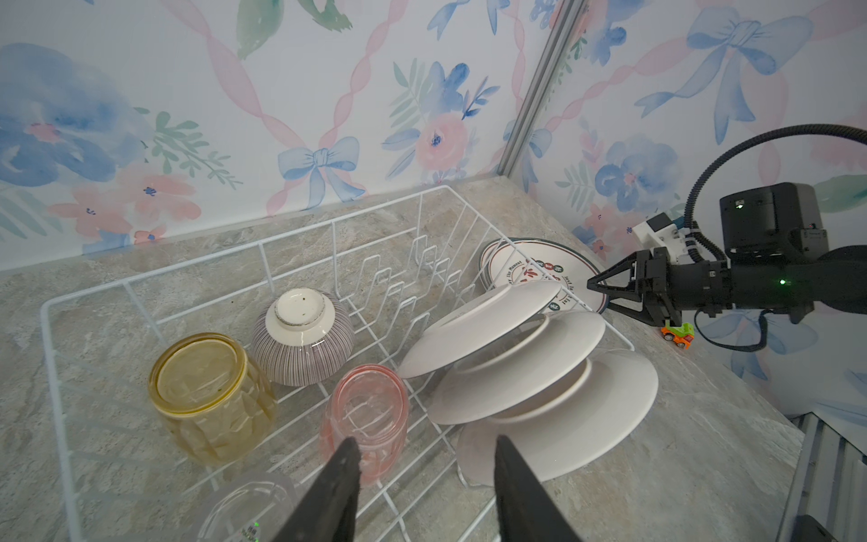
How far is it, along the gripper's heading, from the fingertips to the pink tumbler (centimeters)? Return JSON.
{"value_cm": 11.7}
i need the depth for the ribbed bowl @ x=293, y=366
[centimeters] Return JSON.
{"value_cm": 31.2}
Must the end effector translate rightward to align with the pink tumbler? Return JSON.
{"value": false}
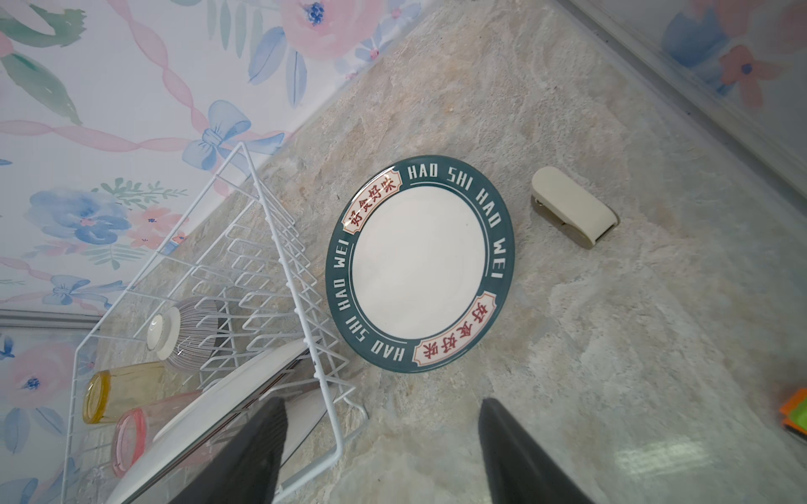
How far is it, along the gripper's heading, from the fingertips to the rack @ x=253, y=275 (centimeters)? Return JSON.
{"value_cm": 31.2}
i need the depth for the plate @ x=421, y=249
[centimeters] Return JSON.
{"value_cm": 29.2}
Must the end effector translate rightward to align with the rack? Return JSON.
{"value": false}
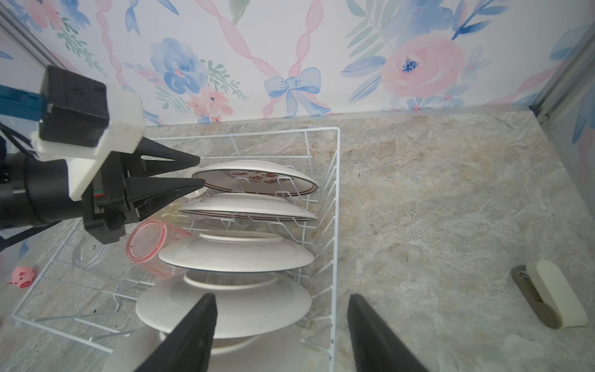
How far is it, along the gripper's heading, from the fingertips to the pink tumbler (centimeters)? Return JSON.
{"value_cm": 19.0}
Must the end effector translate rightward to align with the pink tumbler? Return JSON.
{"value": false}
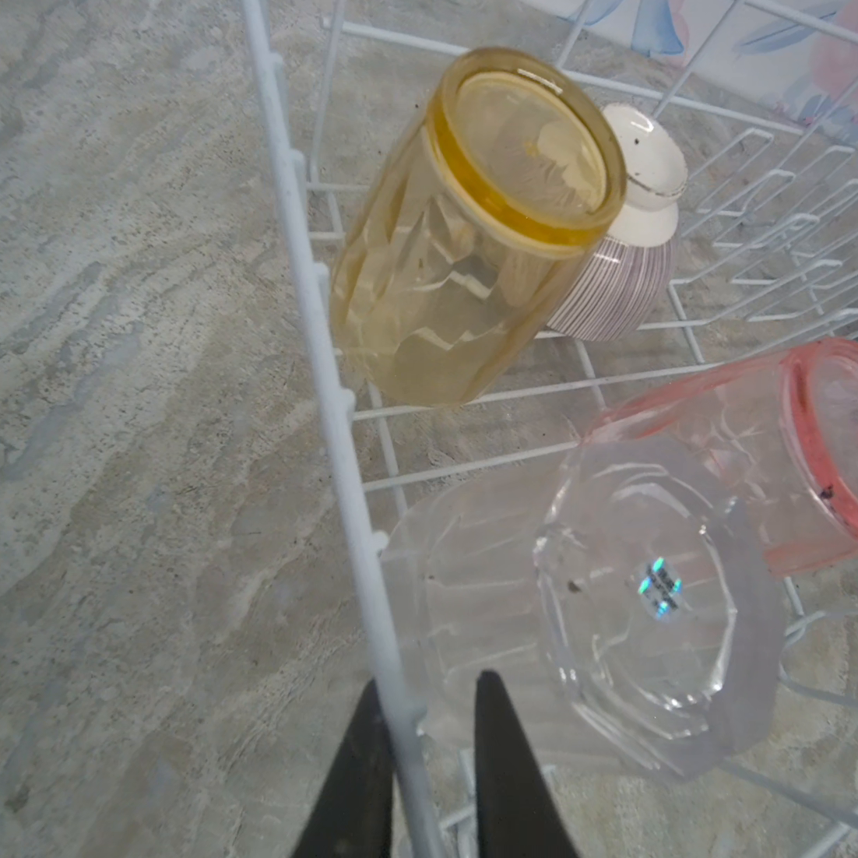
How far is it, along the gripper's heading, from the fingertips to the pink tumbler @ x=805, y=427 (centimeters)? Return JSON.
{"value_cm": 7.1}
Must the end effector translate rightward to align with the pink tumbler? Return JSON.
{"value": true}
